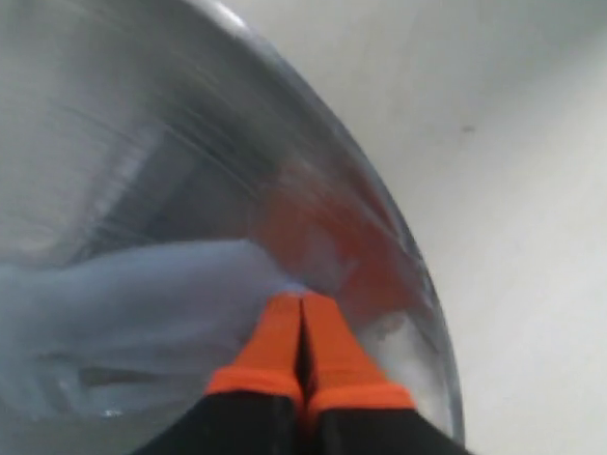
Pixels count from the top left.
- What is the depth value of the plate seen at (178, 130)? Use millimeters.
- 111 mm
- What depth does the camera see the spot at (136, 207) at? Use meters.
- 0.112 m
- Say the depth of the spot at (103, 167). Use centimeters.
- 10.9 cm
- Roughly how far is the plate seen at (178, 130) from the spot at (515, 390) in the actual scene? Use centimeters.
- 12.1 cm
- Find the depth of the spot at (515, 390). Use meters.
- 0.155 m
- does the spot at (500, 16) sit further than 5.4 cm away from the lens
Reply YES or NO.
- YES
